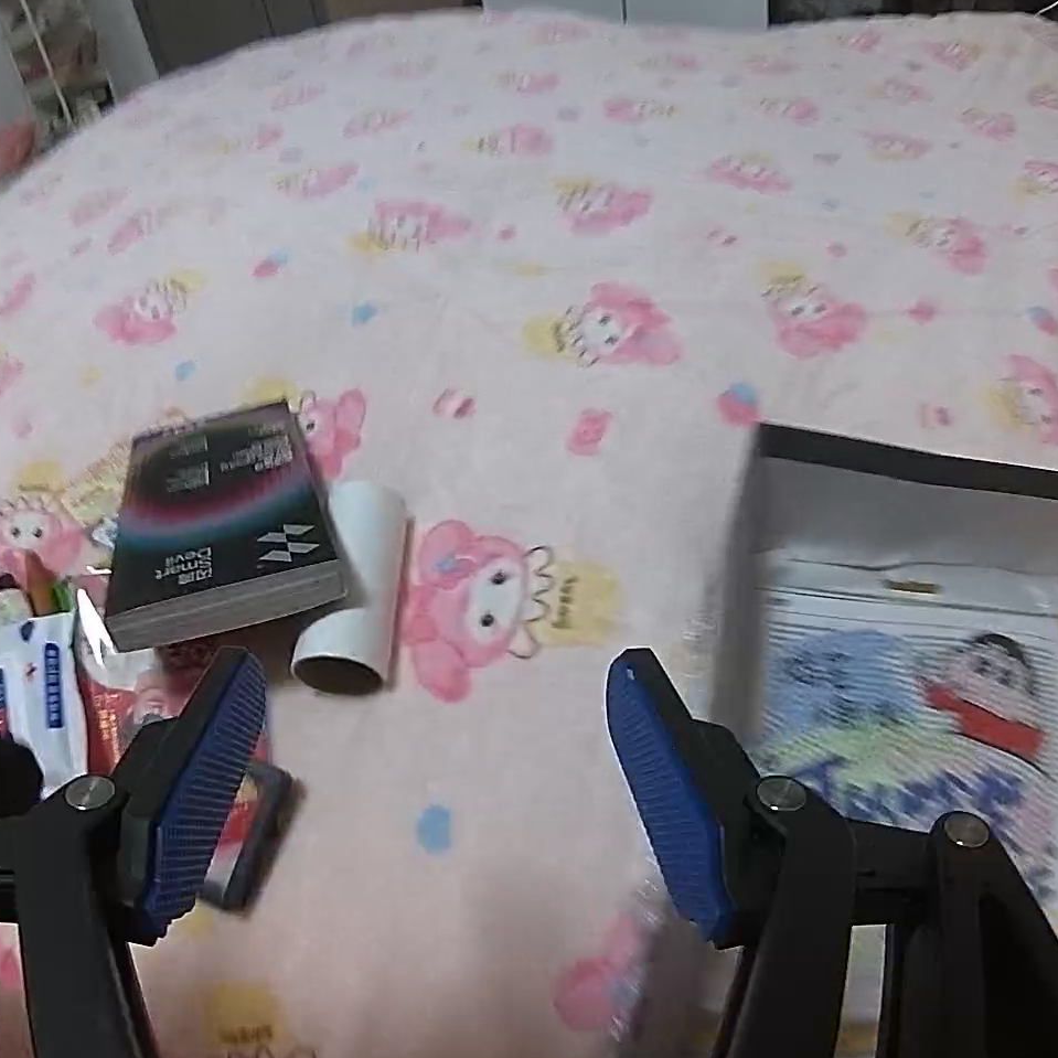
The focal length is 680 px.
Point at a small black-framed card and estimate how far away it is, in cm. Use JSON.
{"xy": [250, 842], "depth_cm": 24.9}
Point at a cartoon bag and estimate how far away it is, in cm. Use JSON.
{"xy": [918, 720], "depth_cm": 20.1}
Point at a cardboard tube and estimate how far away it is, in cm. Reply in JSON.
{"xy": [355, 599], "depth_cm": 28.8}
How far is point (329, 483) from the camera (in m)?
0.370
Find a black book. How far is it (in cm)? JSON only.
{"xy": [223, 533], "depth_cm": 29.3}
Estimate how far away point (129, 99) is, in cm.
106.8
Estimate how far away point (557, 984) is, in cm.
20.0
